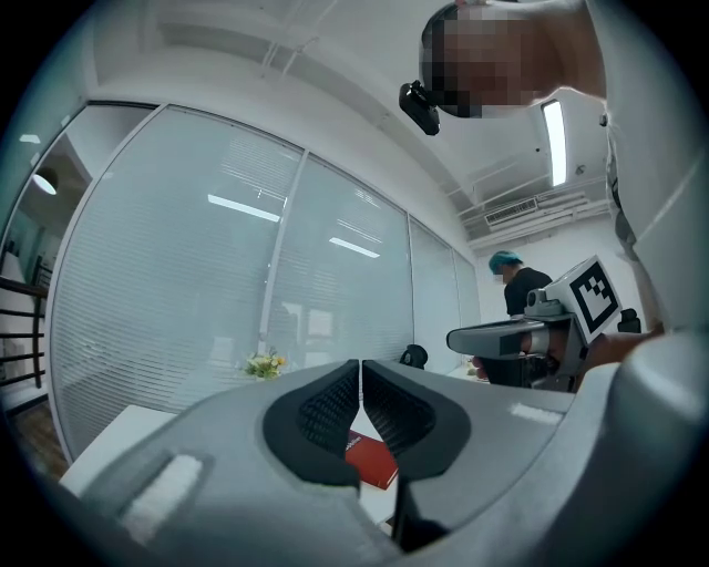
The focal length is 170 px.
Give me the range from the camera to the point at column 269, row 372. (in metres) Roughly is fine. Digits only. 0.51
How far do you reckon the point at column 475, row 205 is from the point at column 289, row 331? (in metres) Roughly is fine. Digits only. 3.37
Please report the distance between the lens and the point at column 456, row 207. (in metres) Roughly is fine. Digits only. 2.69
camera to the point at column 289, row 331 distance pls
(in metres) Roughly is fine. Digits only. 0.76
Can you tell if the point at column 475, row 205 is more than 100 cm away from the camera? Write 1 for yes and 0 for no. 1
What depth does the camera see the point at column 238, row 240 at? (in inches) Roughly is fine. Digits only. 27
